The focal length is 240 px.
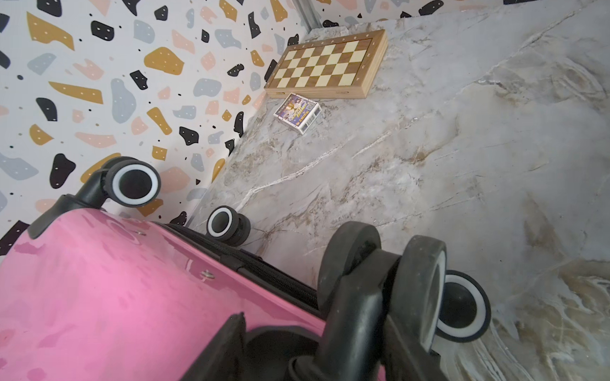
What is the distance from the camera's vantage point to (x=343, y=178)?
14.32 inches

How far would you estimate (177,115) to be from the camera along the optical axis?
48.1cm

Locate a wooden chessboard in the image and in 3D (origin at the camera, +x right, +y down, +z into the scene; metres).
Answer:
(328,66), at (0.045, -0.221, 0.451)

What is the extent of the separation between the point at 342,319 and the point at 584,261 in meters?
0.258

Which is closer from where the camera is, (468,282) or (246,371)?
(246,371)

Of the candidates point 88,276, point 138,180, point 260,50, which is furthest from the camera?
point 260,50

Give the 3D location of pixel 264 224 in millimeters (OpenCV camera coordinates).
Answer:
(-67, 52, 401)

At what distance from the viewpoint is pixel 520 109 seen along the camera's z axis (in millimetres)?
282

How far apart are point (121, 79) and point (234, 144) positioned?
22.8 centimetres

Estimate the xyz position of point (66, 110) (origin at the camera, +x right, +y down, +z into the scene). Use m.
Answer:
(-0.356, -0.112, 0.371)

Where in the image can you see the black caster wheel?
(416,289)

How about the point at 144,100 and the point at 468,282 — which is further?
the point at 144,100

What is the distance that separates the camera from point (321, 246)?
0.334 m

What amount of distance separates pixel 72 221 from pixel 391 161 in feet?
1.141

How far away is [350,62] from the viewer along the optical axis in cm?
42.6

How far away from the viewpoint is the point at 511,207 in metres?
0.246

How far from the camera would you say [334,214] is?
1.133 ft

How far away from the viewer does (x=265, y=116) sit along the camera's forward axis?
533mm

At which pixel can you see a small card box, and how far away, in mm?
(297, 113), 457 mm

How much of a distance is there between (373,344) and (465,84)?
1.216 feet
